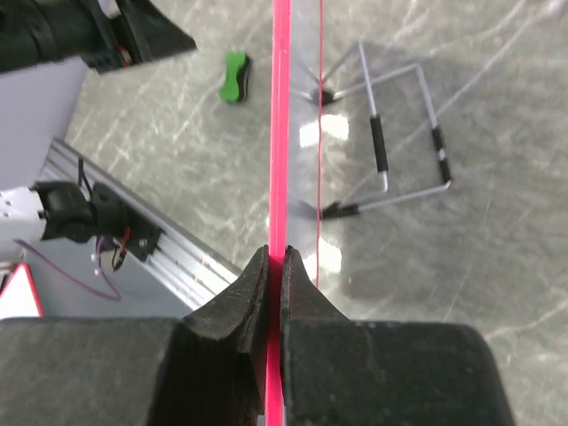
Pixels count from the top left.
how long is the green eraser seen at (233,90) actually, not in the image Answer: 8 centimeters.
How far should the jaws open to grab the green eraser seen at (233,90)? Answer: 3 centimeters.
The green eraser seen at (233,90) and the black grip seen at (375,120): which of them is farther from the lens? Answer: The green eraser.
